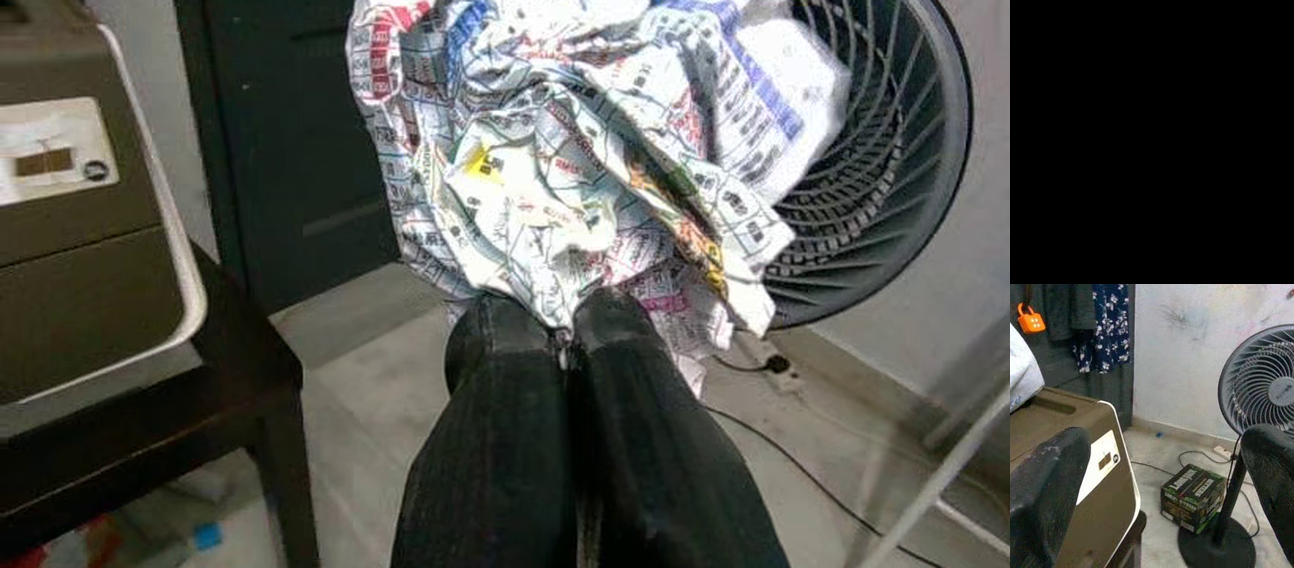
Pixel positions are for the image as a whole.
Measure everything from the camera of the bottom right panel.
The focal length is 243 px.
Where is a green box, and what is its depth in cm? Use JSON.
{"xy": [1193, 498], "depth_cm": 89.8}
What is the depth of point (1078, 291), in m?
0.750
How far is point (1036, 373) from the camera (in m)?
0.349
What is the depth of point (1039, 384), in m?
0.358
